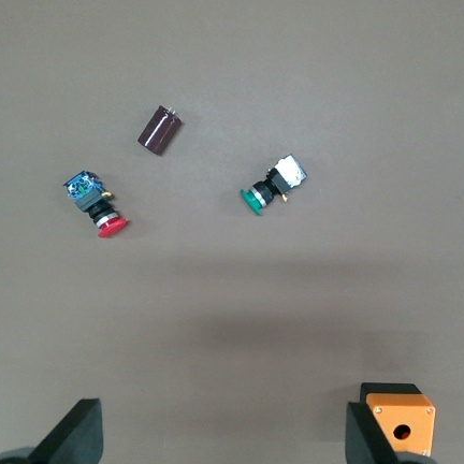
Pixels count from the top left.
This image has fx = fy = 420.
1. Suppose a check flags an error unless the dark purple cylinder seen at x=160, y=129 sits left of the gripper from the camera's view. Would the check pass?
yes
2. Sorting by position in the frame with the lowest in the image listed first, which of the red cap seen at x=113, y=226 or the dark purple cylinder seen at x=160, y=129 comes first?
the red cap
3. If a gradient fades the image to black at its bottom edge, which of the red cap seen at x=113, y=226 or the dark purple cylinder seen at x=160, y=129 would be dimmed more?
the red cap
